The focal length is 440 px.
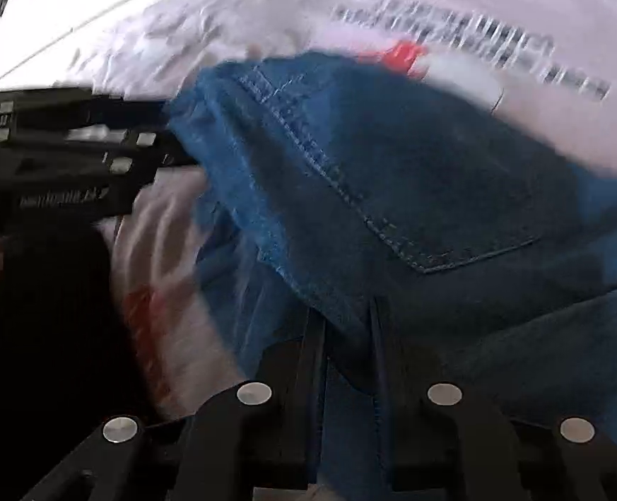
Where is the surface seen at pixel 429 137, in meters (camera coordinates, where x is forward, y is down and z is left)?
(0.151, -0.041, -0.044)

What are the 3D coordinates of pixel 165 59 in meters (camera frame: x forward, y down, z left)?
(0.376, -0.180, 0.143)

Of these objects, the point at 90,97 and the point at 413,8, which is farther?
the point at 413,8

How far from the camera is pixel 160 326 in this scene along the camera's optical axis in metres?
0.218

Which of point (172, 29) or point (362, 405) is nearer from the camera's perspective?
point (362, 405)

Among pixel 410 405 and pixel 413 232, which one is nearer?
pixel 410 405

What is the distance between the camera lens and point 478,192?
14.2 centimetres

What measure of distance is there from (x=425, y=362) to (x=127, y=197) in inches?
4.18

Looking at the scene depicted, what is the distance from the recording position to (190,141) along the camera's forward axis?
6.46 inches

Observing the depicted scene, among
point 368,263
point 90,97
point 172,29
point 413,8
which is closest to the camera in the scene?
point 368,263

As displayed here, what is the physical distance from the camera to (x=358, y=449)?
0.435 feet

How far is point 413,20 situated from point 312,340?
35.2cm

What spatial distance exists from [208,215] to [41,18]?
1.068 m

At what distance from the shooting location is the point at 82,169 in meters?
0.126

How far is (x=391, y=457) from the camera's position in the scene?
65mm

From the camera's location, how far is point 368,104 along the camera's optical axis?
0.155 metres

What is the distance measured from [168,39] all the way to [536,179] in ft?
1.354

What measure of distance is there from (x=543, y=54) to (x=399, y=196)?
251 millimetres

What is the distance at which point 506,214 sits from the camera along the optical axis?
0.453 ft

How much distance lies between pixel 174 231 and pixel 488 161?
0.575 feet

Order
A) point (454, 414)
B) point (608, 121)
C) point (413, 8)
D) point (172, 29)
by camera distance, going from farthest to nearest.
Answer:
point (172, 29) > point (413, 8) > point (608, 121) > point (454, 414)

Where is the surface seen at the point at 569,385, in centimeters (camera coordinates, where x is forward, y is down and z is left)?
(11.8, 4.7, -8.3)

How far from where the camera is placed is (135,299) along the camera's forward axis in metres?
0.229
